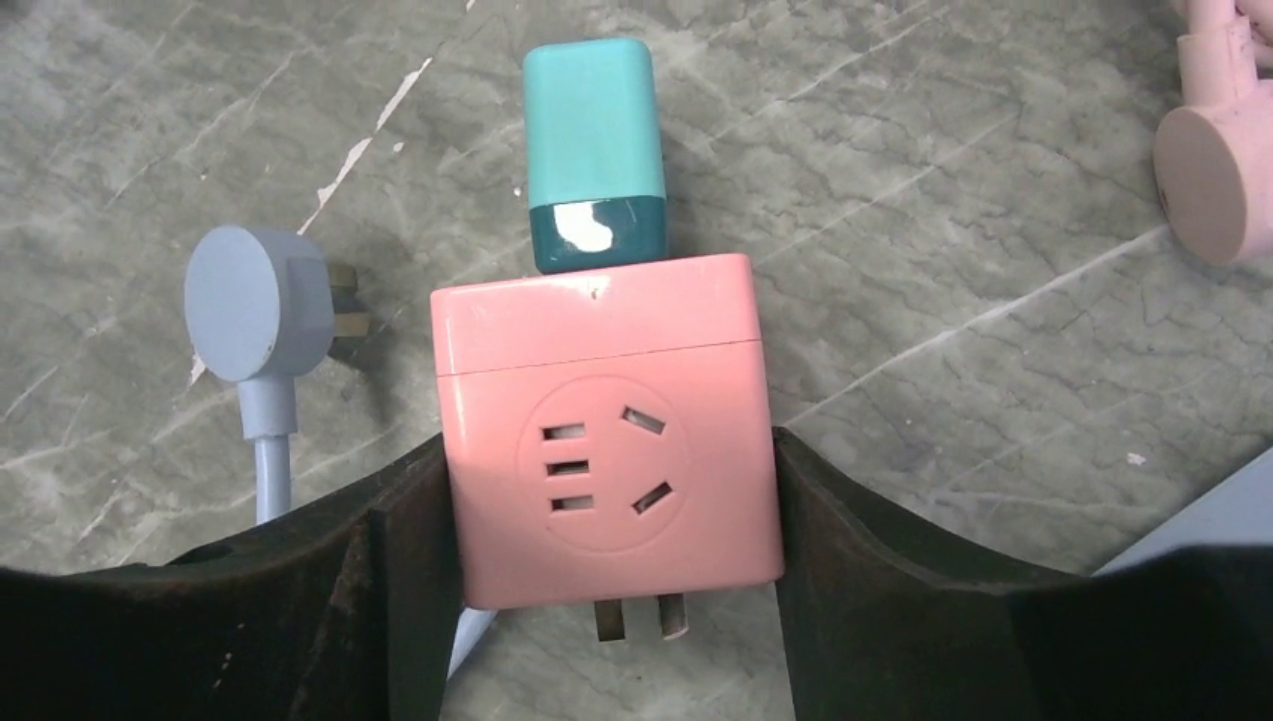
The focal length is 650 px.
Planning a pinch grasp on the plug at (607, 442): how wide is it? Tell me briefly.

5.9 cm wide.

